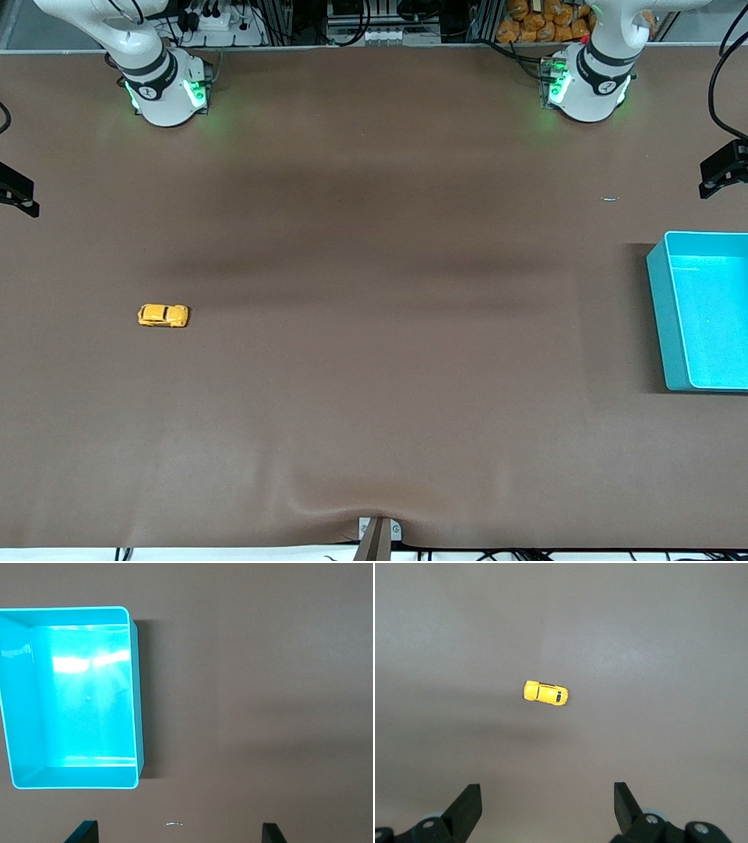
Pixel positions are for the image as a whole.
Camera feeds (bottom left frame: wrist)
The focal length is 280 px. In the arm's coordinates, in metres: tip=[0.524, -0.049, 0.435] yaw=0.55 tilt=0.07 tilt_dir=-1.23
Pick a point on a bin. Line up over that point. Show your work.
Bin: at (135, 701)
Going straight down, the gripper lands at: (196, 729)
Error right in the picture ≈ -0.112 m
Error up in the picture ≈ 0.065 m
Picture right, in the arm's axes = (cos(yaw), sin(yaw)) = (cos(0.55), sin(0.55)) = (0.853, 0.523)
Picture up, in the arm's axes = (-sin(yaw), cos(yaw)) = (-0.523, 0.853)
Move = error right * picture right + error up * picture up = -0.112 * (0.853, 0.523) + 0.065 * (-0.523, 0.853) = (-0.130, -0.003) m
New position = tip + move = (0.524, -0.049) + (-0.130, -0.003) = (0.394, -0.052) m
Distance to move = sqrt((-0.130)^2 + (-0.003)^2) = 0.130 m
Lined up already (within 0.02 m)? 0.130 >= 0.02, so no
